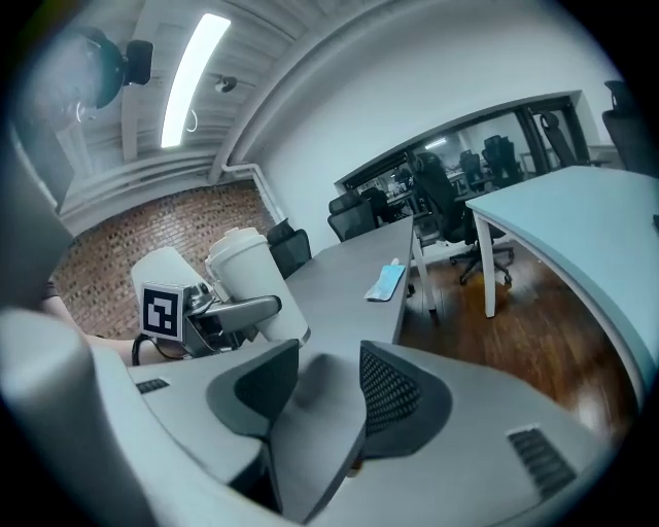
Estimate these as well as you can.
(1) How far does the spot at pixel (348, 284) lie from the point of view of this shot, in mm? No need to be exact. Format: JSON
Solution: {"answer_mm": 485}
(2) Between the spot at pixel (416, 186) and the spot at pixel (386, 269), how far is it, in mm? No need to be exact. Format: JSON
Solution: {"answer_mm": 1820}
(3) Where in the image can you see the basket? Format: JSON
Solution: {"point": null}
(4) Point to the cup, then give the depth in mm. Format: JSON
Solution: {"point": [252, 283], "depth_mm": 182}
